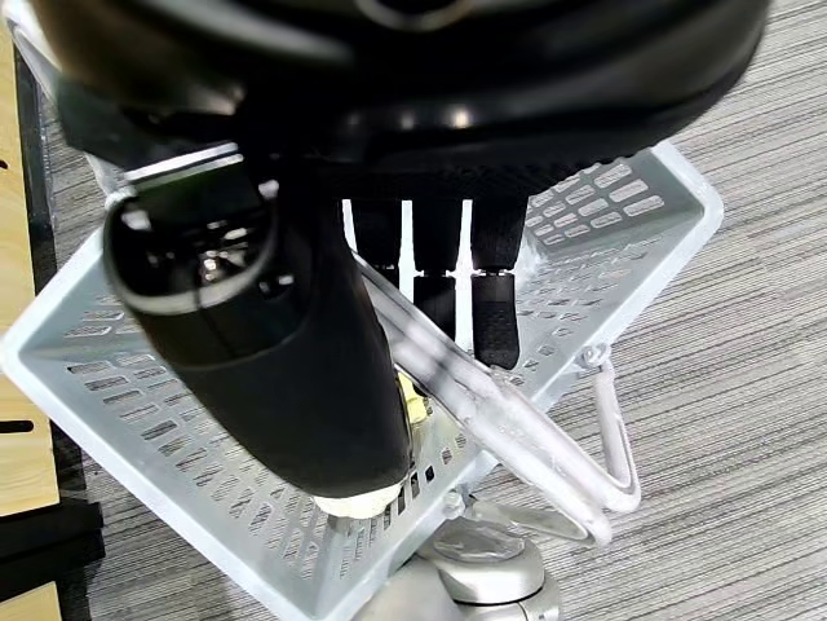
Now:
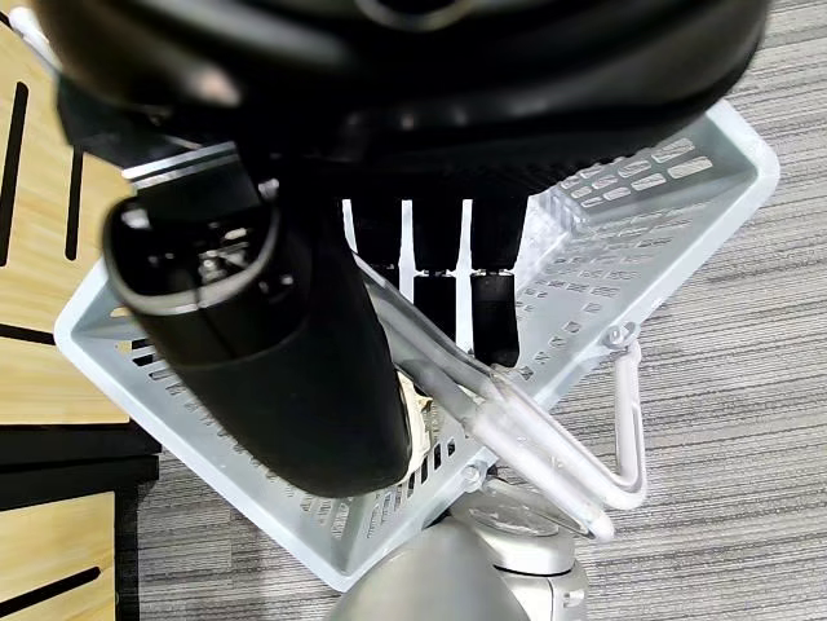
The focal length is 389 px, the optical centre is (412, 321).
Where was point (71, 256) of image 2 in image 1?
out of view
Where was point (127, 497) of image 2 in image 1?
[73, 581]
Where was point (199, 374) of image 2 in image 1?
on the gripper
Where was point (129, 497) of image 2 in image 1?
[75, 581]
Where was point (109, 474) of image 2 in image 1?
[45, 563]
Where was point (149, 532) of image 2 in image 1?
[104, 615]
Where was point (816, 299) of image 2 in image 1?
[729, 262]
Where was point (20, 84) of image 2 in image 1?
out of view
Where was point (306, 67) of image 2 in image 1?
on the gripper
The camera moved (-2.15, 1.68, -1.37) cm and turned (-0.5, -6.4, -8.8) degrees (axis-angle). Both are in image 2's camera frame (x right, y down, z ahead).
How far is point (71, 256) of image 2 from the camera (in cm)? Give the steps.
Same point in image 1: out of view, so can't triangulate
Depth by eye ≈ 58.5 cm
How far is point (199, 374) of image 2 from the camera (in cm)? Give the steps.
Same point in image 1: it moves with the camera, so can't triangulate
Depth by eye ≈ 6.3 cm
